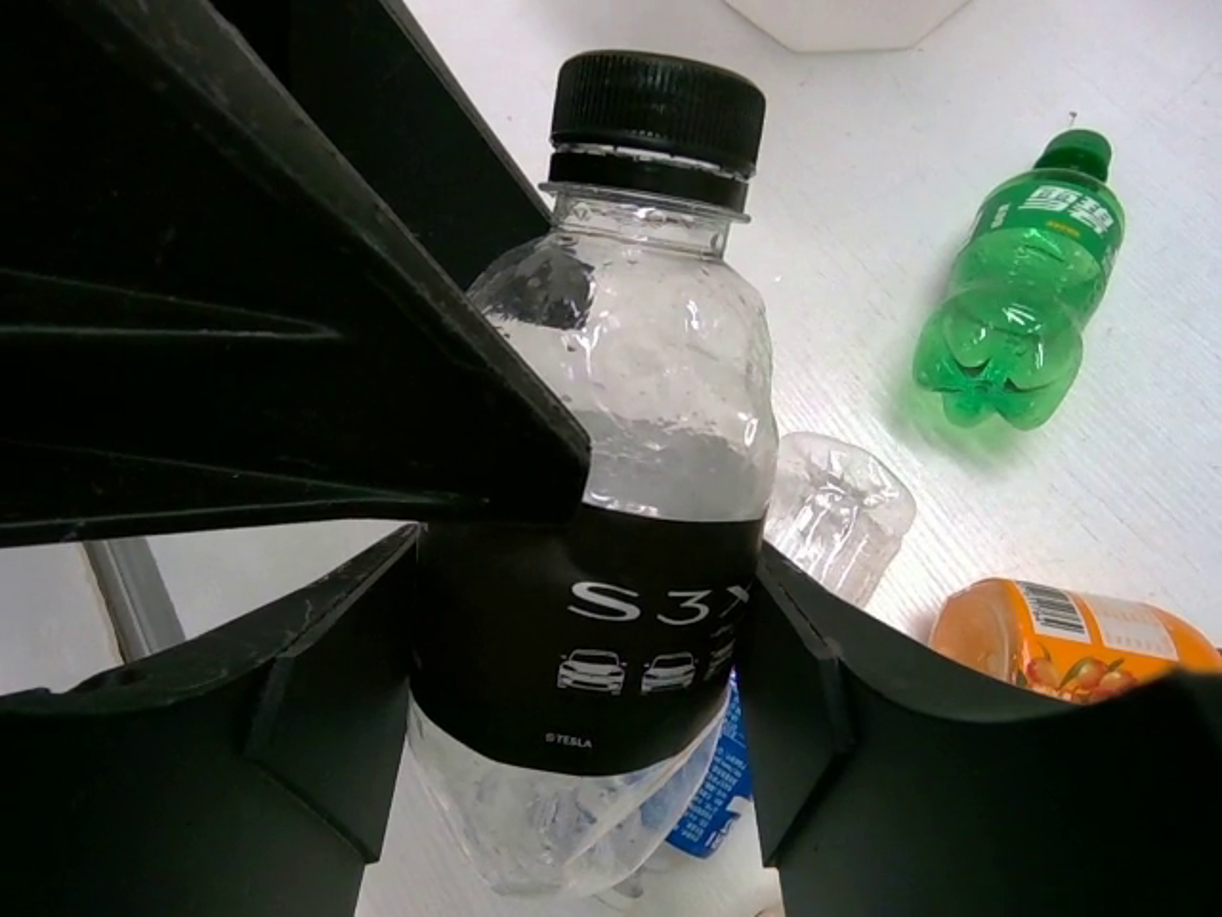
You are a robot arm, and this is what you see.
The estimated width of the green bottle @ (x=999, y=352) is 59 mm.
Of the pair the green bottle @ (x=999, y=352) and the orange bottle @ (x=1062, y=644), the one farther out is the green bottle.
